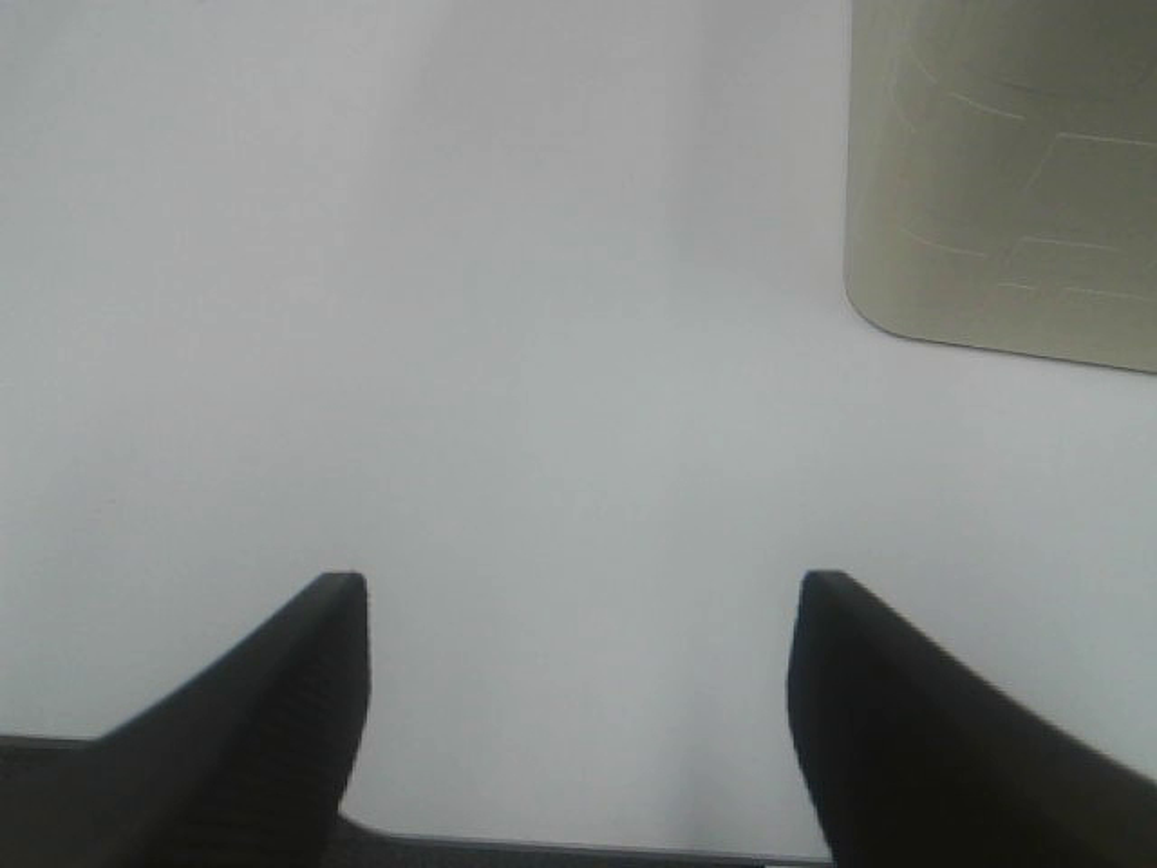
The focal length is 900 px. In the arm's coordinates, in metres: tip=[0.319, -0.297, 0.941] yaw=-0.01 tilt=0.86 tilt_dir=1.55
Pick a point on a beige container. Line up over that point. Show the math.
Beige container: pixel (1004, 172)
Spot straight below the gripper: (553, 793)
Gap right in the image: about 0.157 m
Gap up in the image: about 0.196 m
Image right, in the arm's axes = (cos(yaw), sin(yaw)) = (cos(-0.01), sin(-0.01)) = (1.000, -0.010)
Image up, in the arm's axes = (-sin(yaw), cos(yaw)) = (0.010, 1.000)
Move = gap right * image right + gap up * image up = 0.157 * (1.000, -0.010) + 0.196 * (0.010, 1.000) = (0.159, 0.194) m
Goal = tip + move = (0.319, -0.297) + (0.159, 0.194) = (0.478, -0.103) m
Length of the move = sqrt(0.159^2 + 0.194^2) = 0.251 m
Lined up to begin with (within 0.02 m)? 0.251 >= 0.02, so no
